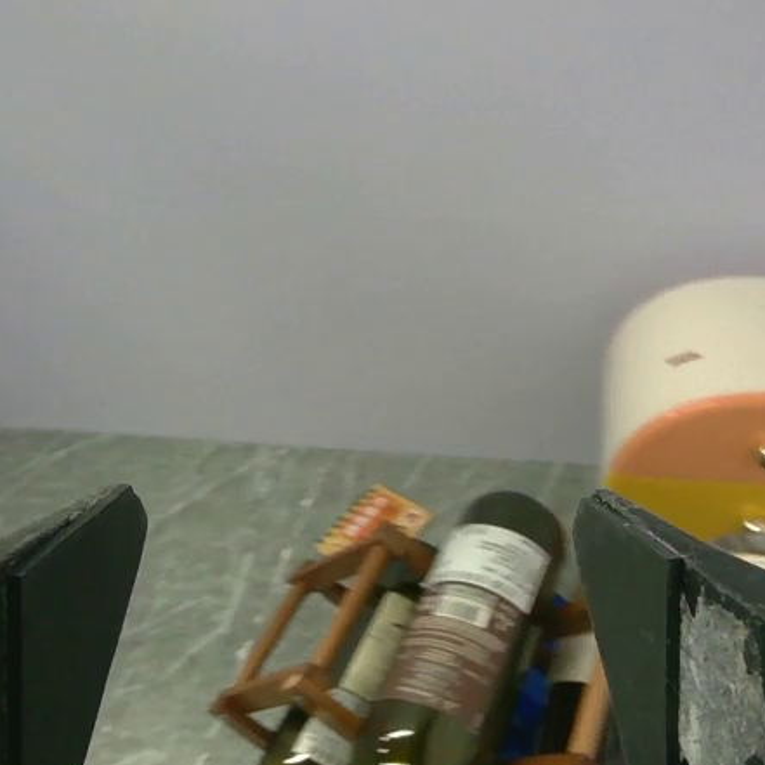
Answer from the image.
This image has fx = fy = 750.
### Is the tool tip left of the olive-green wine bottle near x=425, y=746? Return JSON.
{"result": true}

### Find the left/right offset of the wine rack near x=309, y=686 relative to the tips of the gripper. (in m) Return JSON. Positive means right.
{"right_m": -0.037}

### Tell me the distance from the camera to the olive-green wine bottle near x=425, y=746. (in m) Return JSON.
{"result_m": 0.367}

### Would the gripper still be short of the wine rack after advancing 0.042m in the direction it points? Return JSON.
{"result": true}

